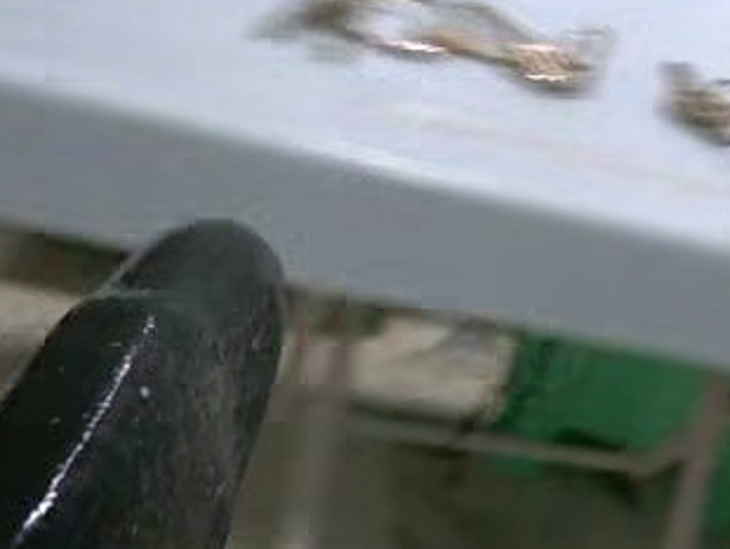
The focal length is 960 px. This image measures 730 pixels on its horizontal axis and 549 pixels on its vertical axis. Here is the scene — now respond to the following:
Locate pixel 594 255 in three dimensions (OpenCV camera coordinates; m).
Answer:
(0.065, -0.005, 0.266)

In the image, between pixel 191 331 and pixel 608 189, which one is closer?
pixel 191 331

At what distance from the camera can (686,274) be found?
26.7 centimetres

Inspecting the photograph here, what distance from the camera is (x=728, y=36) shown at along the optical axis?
431mm

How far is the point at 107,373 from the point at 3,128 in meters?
0.21

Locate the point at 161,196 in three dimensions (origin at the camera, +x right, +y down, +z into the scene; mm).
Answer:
(-54, -22, 271)

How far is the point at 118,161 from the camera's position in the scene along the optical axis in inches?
10.56

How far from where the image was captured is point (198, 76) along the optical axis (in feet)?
0.93

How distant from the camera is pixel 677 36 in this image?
1.354 feet

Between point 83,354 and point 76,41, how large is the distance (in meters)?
0.23

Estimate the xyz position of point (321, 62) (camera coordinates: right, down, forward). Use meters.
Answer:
(-0.013, -0.068, 0.309)

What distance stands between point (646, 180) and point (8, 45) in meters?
0.19

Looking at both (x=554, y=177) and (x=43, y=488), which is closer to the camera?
(x=43, y=488)

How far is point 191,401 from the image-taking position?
7.9 cm

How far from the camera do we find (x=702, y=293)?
0.27 metres

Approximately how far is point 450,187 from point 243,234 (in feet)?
0.55

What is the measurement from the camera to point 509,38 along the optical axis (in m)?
0.36

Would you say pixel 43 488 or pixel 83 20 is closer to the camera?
pixel 43 488

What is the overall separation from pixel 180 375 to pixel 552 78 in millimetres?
286

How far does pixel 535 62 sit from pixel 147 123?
15.0 cm

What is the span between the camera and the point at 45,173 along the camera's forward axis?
0.27 metres
